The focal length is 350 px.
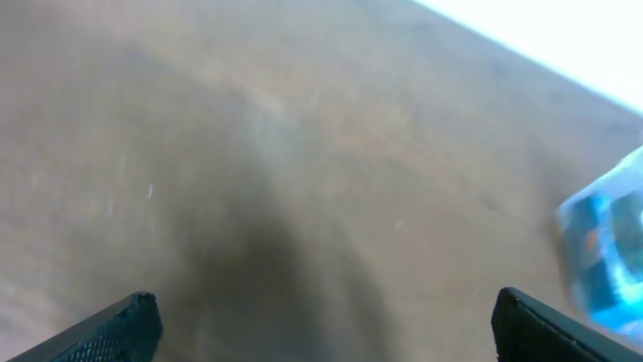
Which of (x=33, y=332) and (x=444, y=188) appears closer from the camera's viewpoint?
(x=33, y=332)

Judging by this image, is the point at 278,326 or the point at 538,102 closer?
the point at 278,326

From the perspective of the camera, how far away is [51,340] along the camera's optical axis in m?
0.07

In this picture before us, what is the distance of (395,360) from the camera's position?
191 mm

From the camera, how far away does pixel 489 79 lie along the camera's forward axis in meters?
0.44

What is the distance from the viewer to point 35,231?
0.544 feet

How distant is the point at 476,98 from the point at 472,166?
11.8 centimetres

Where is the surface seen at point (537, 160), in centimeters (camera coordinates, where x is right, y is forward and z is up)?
(22.4, 36.5, 2.1)

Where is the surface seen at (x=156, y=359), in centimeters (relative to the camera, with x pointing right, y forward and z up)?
(-7.3, 15.3, -7.9)

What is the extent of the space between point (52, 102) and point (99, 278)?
118 mm

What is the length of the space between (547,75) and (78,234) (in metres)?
0.59

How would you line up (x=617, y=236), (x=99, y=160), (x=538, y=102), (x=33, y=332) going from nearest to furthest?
(x=33, y=332), (x=99, y=160), (x=617, y=236), (x=538, y=102)

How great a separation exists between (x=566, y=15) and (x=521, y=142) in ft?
0.81

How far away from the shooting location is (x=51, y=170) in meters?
0.18

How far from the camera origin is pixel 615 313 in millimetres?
238

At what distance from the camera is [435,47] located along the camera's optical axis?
43.7 centimetres

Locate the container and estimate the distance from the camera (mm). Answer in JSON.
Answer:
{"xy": [619, 248], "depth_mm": 248}

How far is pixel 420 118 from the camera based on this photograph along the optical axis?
336mm
